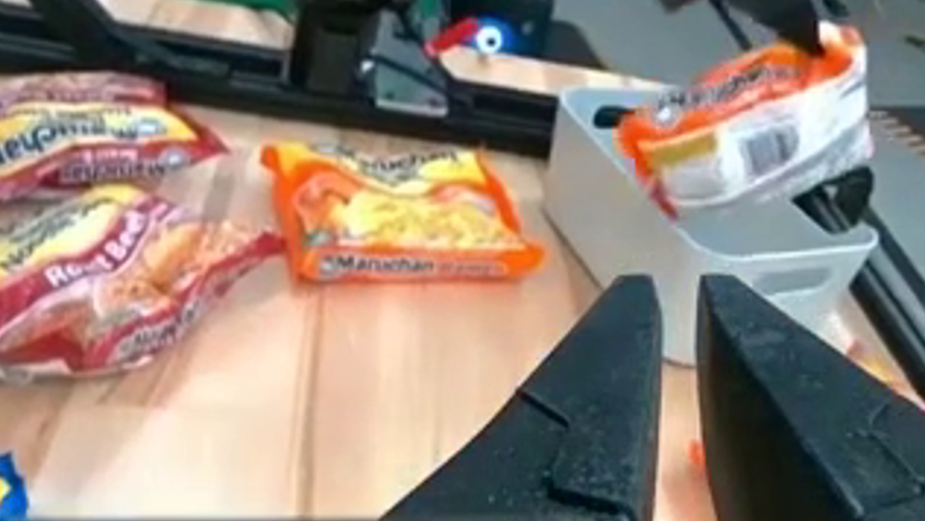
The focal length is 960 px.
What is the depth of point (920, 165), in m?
3.282
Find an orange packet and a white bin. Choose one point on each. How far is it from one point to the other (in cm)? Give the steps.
Orange packet: at (387, 215), depth ≈ 52.9 cm
White bin: at (665, 247), depth ≈ 49.7 cm
Difference in the image plane ≈ 15.3 cm
Depth difference = 52.9 - 49.7 = 3.2 cm
Total distance = √(difference in the image plane² + depth difference²) = √(15.3² + 3.2²) = 15.6 cm
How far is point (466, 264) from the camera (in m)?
0.540
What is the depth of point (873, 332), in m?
0.619
